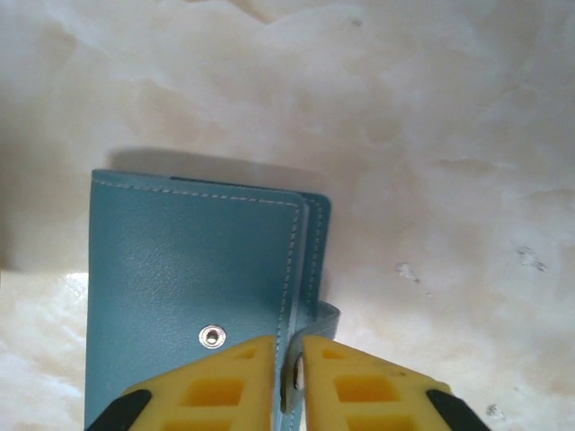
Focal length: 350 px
I need to know whether the card holder at x=192, y=255 is less than 2 cm from the hand's fingertips. Answer in JSON.
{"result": false}
